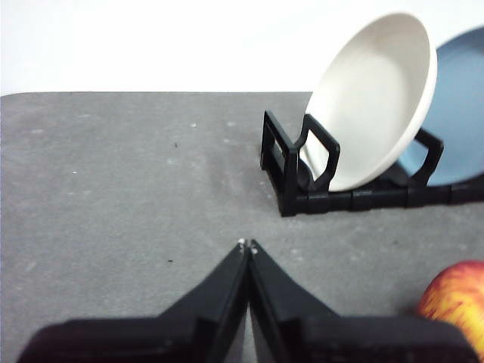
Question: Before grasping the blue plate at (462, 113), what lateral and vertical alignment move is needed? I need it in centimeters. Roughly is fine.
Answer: 26 centimeters right / 0 centimeters up

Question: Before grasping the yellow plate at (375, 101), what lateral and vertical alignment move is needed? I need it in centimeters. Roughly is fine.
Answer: 15 centimeters right / 2 centimeters up

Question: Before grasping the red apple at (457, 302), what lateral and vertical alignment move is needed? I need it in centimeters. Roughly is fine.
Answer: 12 centimeters right / 6 centimeters down

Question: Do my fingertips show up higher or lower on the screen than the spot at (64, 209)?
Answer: Lower

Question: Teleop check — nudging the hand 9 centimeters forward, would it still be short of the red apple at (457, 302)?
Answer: No

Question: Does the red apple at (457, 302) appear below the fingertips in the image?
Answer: Yes

